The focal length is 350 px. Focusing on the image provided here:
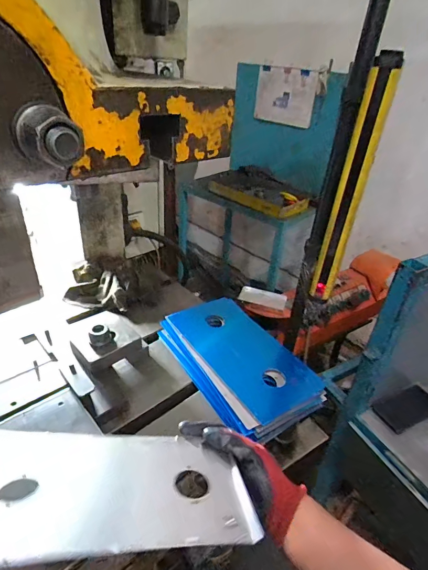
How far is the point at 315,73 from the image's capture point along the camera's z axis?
1384 millimetres

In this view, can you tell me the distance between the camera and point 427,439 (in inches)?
30.68

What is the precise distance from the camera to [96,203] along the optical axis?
79.7cm

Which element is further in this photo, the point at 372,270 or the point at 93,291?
the point at 372,270

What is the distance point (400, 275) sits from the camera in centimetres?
64.1

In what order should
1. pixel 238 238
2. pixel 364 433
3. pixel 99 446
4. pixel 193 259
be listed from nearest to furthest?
pixel 99 446, pixel 364 433, pixel 238 238, pixel 193 259

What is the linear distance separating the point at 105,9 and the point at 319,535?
67.1 centimetres

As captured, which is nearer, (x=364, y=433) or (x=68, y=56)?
(x=68, y=56)

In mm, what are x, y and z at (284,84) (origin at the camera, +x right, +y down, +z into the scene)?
(298, -848, 1483)

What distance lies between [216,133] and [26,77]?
0.168 m

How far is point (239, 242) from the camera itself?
2246 millimetres

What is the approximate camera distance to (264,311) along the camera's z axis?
89.6 cm

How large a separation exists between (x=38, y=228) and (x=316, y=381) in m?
0.723

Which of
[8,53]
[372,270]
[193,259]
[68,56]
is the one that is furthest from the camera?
[193,259]

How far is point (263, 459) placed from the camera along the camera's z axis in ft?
1.407

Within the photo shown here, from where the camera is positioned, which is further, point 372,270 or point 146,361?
point 372,270

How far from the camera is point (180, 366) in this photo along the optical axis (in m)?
0.640

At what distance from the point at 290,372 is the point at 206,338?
0.554 ft

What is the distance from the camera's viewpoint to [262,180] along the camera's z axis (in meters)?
1.661

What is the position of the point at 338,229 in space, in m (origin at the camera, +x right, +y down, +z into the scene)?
(0.193, -0.086, 0.544)

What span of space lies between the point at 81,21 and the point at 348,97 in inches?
15.47

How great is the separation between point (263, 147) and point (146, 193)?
81.3 centimetres

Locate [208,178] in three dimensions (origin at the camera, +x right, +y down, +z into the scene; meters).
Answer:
(-0.027, -0.525, 1.734)
